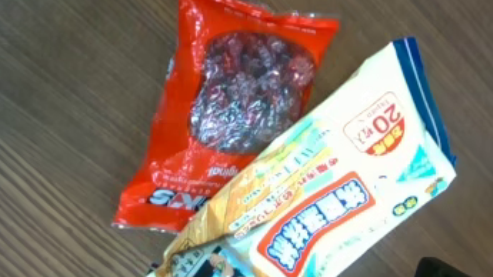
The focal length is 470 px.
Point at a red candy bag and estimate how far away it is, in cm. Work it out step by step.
Pixel: (250, 52)
Endpoints: (203, 203), (259, 6)
Span in the image = √((259 − 203)² + (203 − 6)²) = 205 px
Actual span ≈ 12.7 cm
Depth = focal length × actual span / span in the image = 470 × 12.7 / 205 = 29.1 cm
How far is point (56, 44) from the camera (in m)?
0.287
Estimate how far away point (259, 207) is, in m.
0.287
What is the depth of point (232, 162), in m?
0.288
